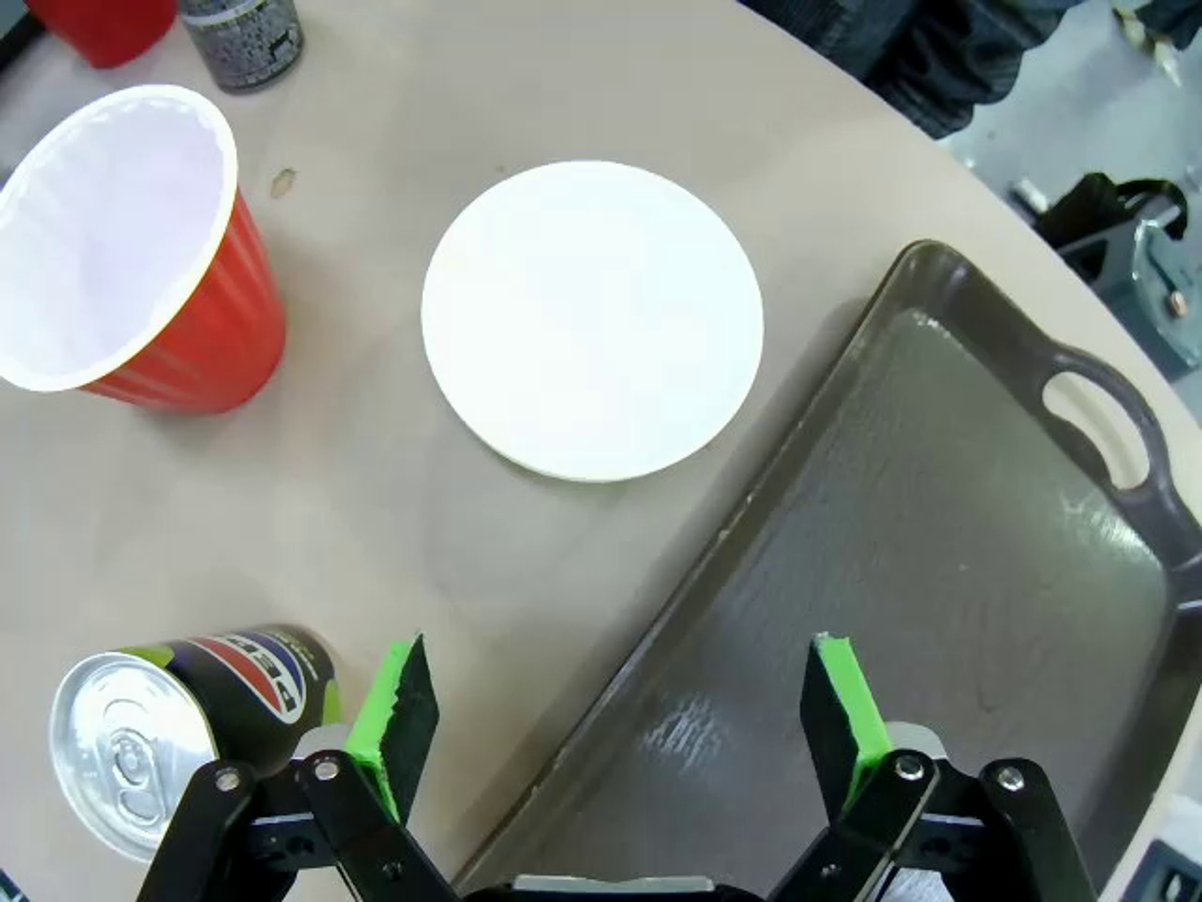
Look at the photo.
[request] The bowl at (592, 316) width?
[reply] 11.2 cm
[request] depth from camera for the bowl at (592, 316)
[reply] 21.7 cm
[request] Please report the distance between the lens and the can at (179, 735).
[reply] 12.0 cm
